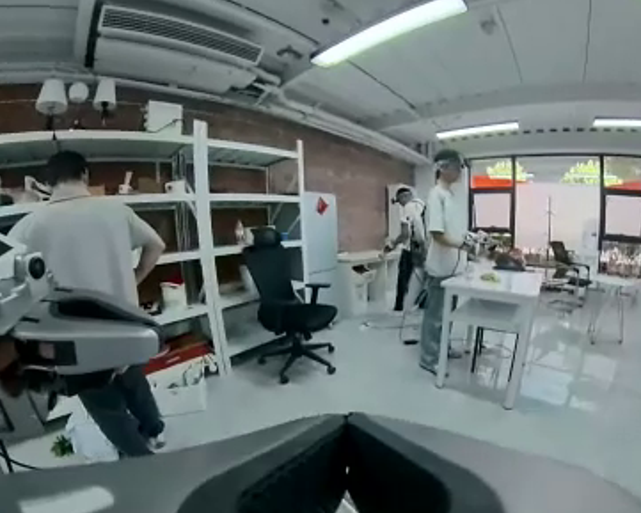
How far away from the viewer does the surface at (295, 284) sit? [cm]
I'd say 269 centimeters.
At what distance from the camera does the surface at (586, 322) appear? [cm]
About 239 centimeters.
Is the surface at (437, 426) or is the surface at (398, 366) the farther one from the camera?
The more distant is the surface at (398, 366).
Estimate the distance that separates the surface at (586, 322) and the surface at (398, 366). [cm]
That's roughly 276 centimeters.
The surface at (462, 370) or the surface at (322, 302): which one is nearer the camera?
The surface at (462, 370), it seems.
Estimate the real-world distance between the surface at (437, 426) and the surface at (462, 370). [cm]
I'd say 75 centimeters.
What's the depth of the surface at (155, 80) in this frame? [cm]
Close to 199 centimeters.
Not the pixel distance, the real one: how far is the surface at (295, 284) from the surface at (322, 302)? [cm]
Straight line: 54 centimeters.
